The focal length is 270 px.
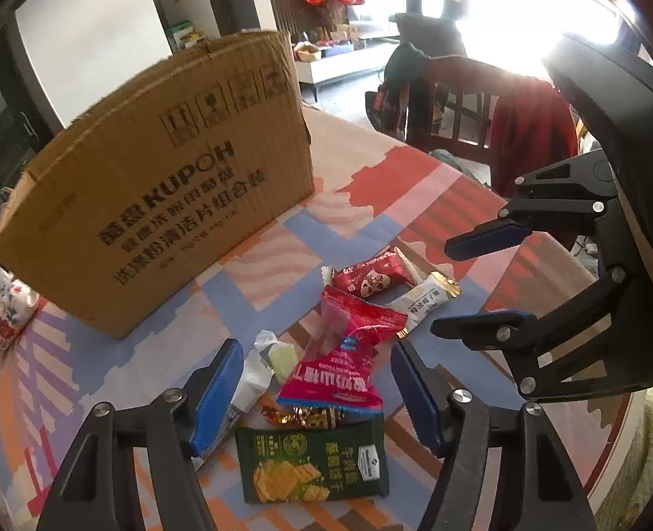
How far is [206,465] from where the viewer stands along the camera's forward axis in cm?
12.4

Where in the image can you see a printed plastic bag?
[8,305]

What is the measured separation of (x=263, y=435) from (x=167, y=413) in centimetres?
9.1

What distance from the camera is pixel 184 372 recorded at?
16.2 cm

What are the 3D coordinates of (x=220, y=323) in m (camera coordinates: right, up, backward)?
(-0.078, -0.042, -0.181)

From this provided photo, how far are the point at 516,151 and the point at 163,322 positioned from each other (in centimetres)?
60.4

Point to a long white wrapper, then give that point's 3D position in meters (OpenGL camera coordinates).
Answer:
[258,370], at (-0.040, -0.062, -0.146)

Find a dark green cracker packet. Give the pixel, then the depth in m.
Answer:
[316, 460], 0.117 m

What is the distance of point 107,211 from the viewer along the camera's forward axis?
4.48 inches

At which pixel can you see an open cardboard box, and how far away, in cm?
(154, 187), 13.0 cm

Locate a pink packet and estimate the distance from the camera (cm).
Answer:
[336,361], 12.8 cm

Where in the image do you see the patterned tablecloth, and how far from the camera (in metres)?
[275,262], 0.205 metres

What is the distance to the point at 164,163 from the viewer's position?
0.410 ft

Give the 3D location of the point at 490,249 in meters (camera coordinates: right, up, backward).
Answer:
(0.101, 0.011, -0.142)

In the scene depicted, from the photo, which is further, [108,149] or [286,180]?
[286,180]

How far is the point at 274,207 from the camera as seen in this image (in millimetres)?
218

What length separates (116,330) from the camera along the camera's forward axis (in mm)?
166

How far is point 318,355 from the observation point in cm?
13.7

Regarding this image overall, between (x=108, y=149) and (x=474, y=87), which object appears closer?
(x=108, y=149)

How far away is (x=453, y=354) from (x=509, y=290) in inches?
2.87

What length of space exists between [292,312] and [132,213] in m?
0.13

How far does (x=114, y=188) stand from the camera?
0.11m

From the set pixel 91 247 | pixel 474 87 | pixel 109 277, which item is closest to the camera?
pixel 91 247
